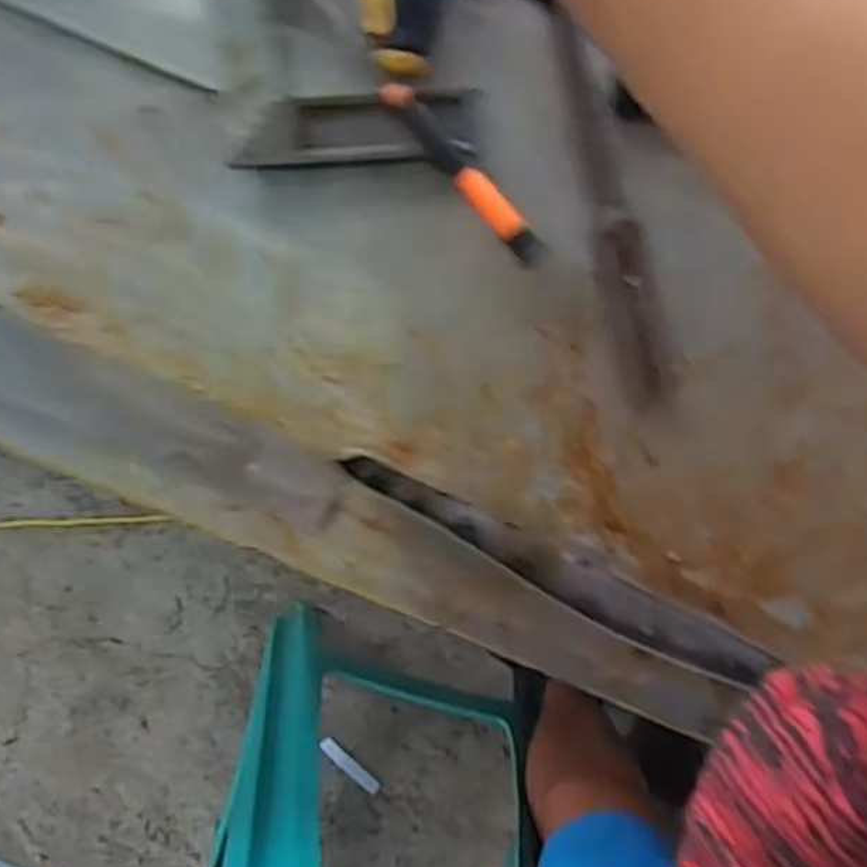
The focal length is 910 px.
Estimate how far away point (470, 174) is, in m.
0.401
